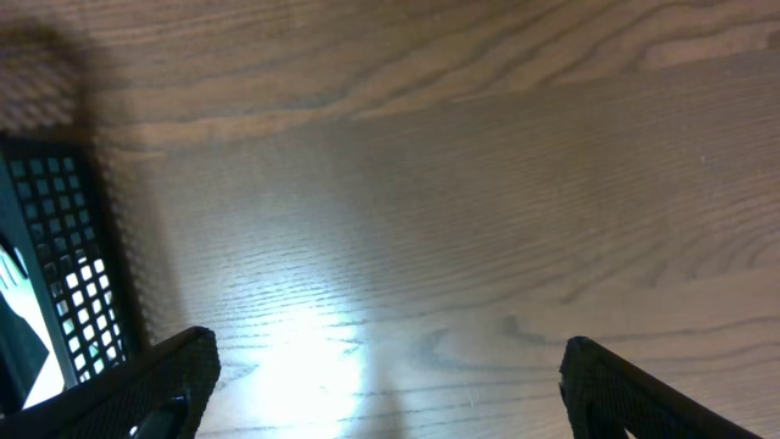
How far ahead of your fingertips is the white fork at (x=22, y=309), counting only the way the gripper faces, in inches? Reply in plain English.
Depth-wise, along the approach, the white fork at (x=22, y=309) lies in front of the fingers by 6.3in.
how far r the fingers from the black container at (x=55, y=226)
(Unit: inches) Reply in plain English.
The black container at (x=55, y=226) lies roughly 10.0in from the fingertips.
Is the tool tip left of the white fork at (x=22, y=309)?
no
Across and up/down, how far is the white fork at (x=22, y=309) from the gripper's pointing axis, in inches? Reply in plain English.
To center the white fork at (x=22, y=309) on the tool axis, the gripper moves 10.6in left and 4.3in down.
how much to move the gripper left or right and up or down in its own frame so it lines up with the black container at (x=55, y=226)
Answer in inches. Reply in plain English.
To center the black container at (x=55, y=226) on the tool axis, the gripper moves 8.1in left and 1.4in down.
